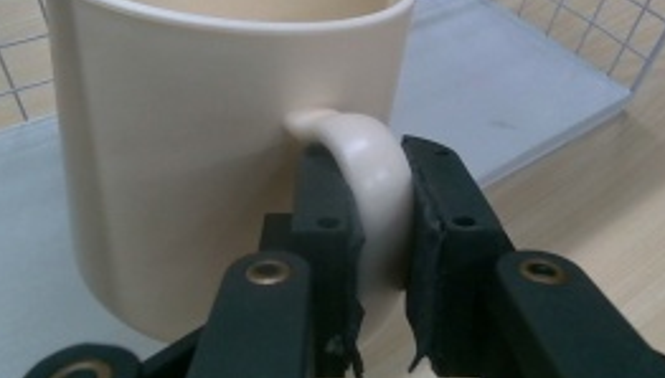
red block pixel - Not visible.
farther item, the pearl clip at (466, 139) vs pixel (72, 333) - Not in this picture.
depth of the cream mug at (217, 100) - 10 cm.
